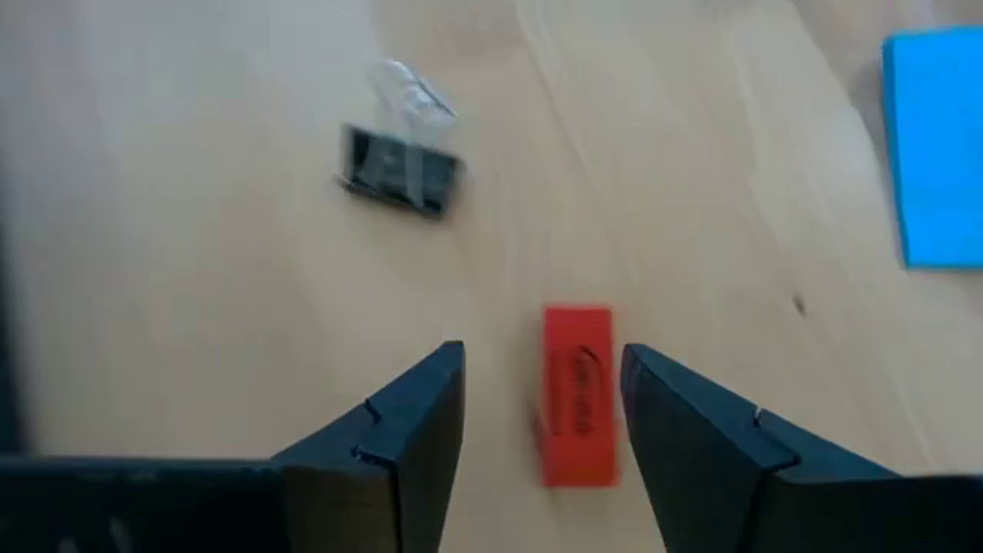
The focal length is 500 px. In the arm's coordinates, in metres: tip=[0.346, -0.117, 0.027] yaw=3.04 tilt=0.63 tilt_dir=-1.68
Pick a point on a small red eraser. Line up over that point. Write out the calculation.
Small red eraser: at (579, 395)
Spot straight below the gripper: (531, 382)
Offset right in the picture: about 0.011 m
Offset up in the picture: about -0.004 m
Picture right, in the arm's axes = (cos(yaw), sin(yaw)) = (cos(3.04), sin(3.04)) = (-0.995, 0.101)
Picture up, in the arm's axes = (-sin(yaw), cos(yaw)) = (-0.101, -0.995)
Move = offset right * picture right + offset up * picture up = 0.011 * (-0.995, 0.101) + (-0.004) * (-0.101, -0.995) = (-0.011, 0.005) m
Target = tip + move = (0.346, -0.117) + (-0.011, 0.005) = (0.335, -0.112) m
Distance to move = sqrt((-0.011)^2 + 0.005^2) = 0.012 m
Already lined up (within 0.02 m)? 0.012 < 0.02, so yes
